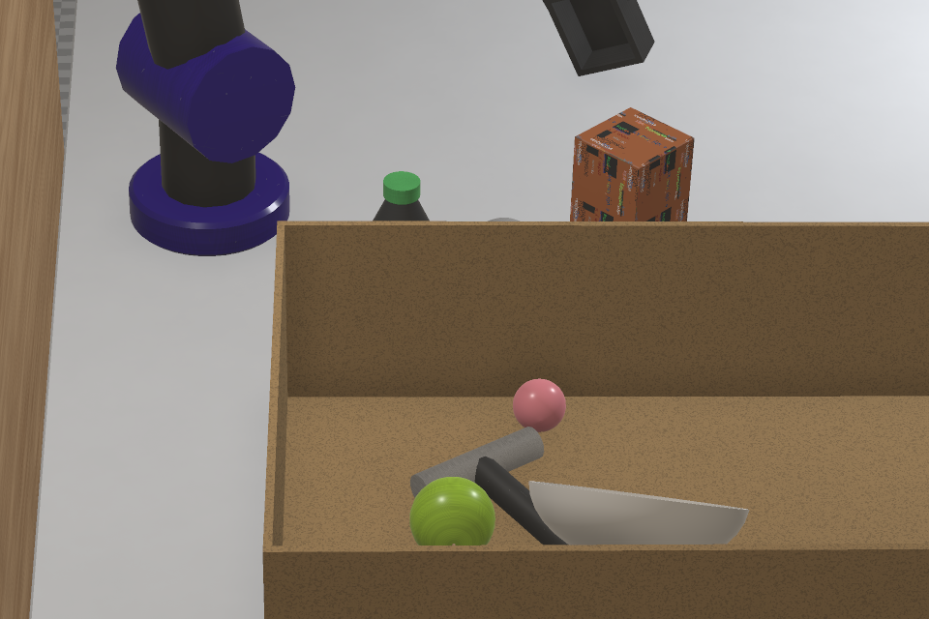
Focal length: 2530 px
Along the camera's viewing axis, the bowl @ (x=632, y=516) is 1.8 m out.
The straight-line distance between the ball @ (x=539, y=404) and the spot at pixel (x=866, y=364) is 0.3 m.
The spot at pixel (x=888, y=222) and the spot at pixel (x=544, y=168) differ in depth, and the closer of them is the spot at pixel (x=888, y=222).
